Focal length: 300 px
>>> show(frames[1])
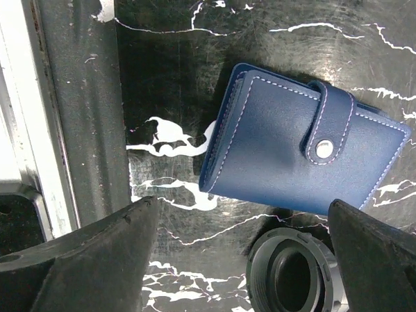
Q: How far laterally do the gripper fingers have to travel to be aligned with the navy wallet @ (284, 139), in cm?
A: Right by 2.2 cm
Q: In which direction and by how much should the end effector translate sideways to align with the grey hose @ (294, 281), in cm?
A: Right by 3.5 cm
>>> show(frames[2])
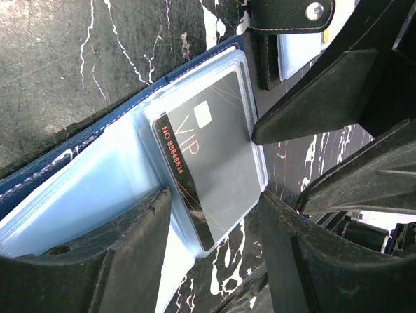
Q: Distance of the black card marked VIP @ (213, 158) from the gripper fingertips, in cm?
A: 2.0 cm
